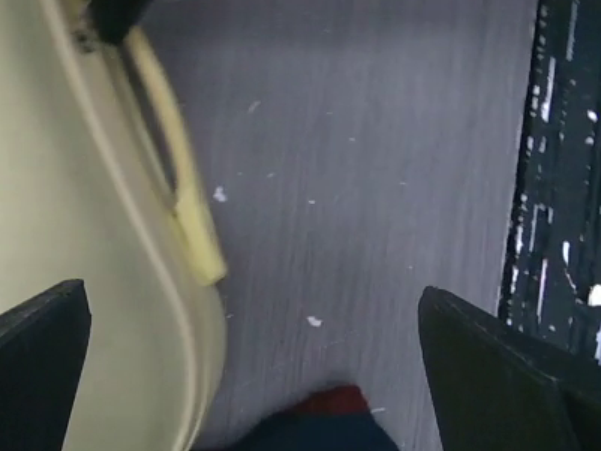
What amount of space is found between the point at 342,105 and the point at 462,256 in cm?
12.8

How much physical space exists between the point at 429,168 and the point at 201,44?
0.179 metres

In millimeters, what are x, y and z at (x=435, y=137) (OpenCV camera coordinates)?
(89, -59, 395)

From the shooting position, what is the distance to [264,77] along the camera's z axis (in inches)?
15.93

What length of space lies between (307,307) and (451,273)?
3.82 inches

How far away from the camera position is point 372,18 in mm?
402

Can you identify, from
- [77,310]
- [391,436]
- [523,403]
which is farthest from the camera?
[391,436]

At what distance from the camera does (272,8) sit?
0.407m

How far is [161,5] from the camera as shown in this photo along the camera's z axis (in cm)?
41.2

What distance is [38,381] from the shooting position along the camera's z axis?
0.365 ft

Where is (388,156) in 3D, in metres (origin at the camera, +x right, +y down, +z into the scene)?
(0.058, -0.046, 0.397)

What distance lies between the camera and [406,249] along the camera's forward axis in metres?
0.393

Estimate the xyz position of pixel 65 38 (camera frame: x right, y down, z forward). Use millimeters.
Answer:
(-109, -87, 265)

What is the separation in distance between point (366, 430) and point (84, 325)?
0.266 meters

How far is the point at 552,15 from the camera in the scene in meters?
0.394

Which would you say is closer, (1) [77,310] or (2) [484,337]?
(2) [484,337]

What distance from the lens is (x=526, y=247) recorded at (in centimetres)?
38.8

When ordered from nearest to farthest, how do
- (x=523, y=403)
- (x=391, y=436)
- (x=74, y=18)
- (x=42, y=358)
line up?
(x=523, y=403), (x=42, y=358), (x=74, y=18), (x=391, y=436)

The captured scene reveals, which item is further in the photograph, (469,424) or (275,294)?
(275,294)

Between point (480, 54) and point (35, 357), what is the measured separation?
361 mm

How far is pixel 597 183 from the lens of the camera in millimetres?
387

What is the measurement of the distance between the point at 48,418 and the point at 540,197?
34.6cm

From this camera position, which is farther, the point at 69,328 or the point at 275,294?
the point at 275,294
